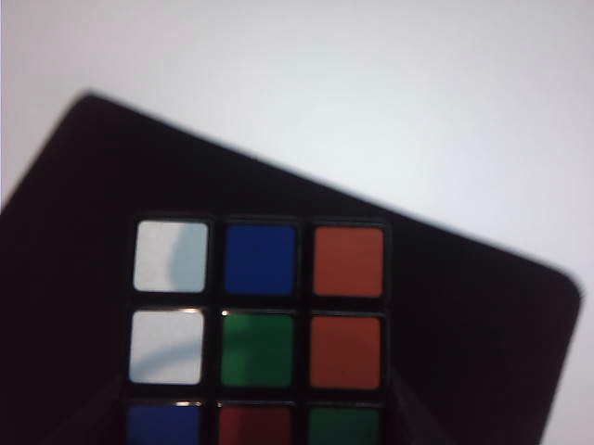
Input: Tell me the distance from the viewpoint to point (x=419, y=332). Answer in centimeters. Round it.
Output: Maybe 24 centimeters.
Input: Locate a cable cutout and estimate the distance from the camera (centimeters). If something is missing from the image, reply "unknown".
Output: unknown
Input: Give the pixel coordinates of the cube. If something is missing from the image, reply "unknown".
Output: (x=258, y=324)
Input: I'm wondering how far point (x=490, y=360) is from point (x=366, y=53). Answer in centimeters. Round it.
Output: Around 22 centimeters.
